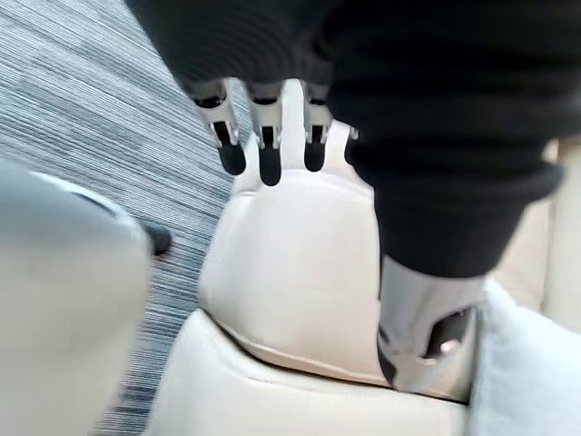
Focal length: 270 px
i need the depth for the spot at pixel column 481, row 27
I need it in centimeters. I'd estimate 4.0cm.
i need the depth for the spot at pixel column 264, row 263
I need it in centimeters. I'd estimate 30.0cm.
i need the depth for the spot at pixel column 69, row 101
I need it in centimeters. I'd estimate 50.3cm.
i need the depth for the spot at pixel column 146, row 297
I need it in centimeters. I'd estimate 20.1cm.
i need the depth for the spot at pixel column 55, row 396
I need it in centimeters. I'd estimate 12.9cm.
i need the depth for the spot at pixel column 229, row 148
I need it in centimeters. I'd estimate 15.4cm.
